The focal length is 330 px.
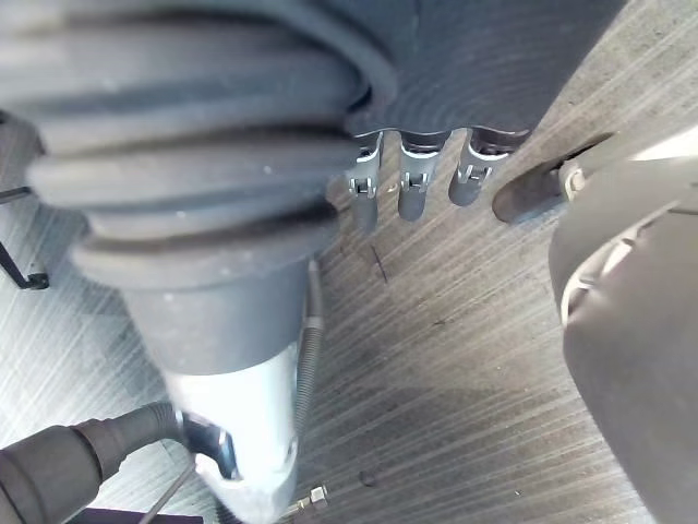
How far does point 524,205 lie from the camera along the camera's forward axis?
516mm

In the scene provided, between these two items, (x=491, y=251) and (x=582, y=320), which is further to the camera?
(x=491, y=251)

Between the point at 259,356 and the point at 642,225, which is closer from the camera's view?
the point at 259,356

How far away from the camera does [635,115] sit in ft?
1.521

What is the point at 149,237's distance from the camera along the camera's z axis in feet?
0.188

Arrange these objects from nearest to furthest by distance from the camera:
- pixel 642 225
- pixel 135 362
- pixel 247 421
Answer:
1. pixel 247 421
2. pixel 642 225
3. pixel 135 362

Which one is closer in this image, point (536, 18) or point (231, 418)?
point (536, 18)

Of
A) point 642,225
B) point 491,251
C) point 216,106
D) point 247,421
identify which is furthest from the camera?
point 491,251

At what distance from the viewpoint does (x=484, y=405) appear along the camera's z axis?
0.657 metres

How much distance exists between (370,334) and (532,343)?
0.303 m

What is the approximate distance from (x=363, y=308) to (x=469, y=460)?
0.397m

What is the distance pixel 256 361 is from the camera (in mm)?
93

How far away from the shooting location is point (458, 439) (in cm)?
69.6

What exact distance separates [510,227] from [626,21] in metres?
0.313

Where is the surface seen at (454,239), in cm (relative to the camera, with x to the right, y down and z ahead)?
(20.6, -6.4, 59.2)

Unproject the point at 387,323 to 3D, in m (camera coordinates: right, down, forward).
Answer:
(0.098, 0.100, 0.678)

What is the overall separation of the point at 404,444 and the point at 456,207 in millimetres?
532

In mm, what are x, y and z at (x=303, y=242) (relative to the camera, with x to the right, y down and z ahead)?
(-8, -7, 69)

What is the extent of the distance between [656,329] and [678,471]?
0.168ft

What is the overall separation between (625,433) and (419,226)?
19.46 inches

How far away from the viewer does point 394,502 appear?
2.615 feet

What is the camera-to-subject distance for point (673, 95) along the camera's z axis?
0.443 meters

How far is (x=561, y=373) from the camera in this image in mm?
594
